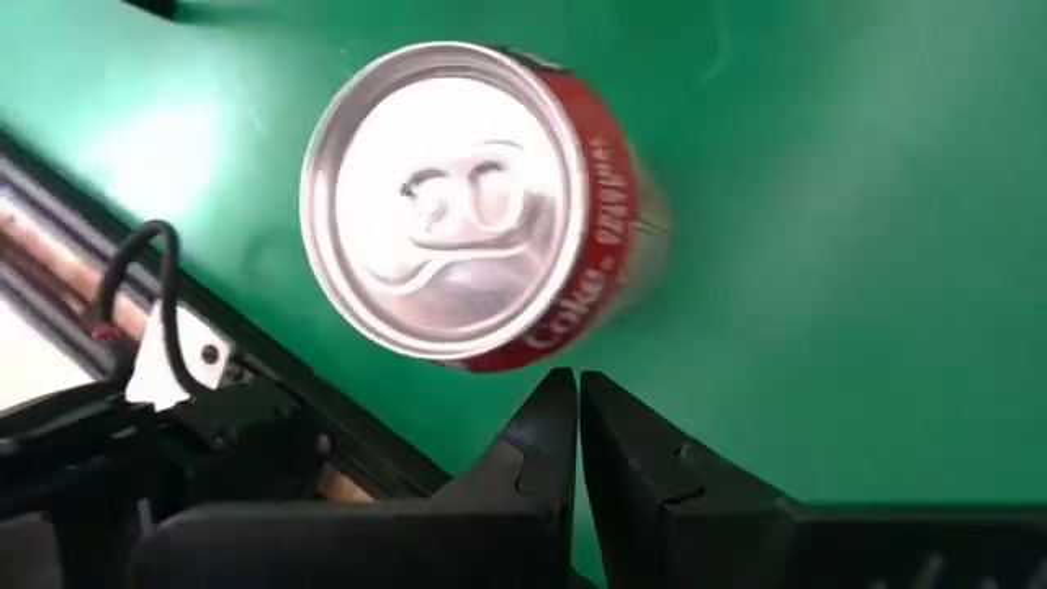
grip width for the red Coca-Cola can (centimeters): 6.0
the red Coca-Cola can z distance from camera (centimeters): 8.9
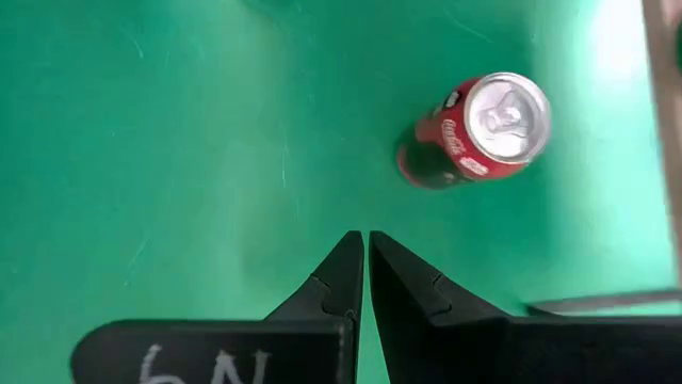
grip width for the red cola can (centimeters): 6.0
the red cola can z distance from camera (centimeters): 20.0
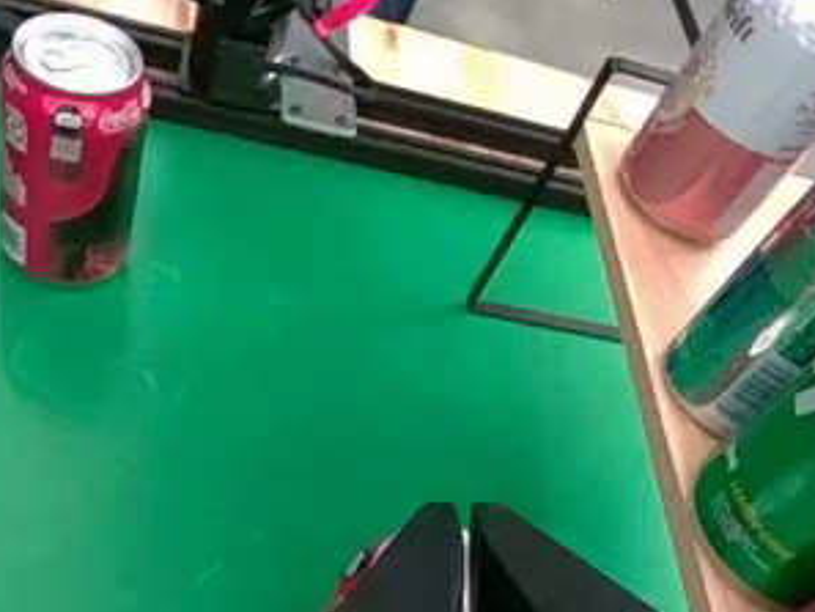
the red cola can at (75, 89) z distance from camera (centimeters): 37.2
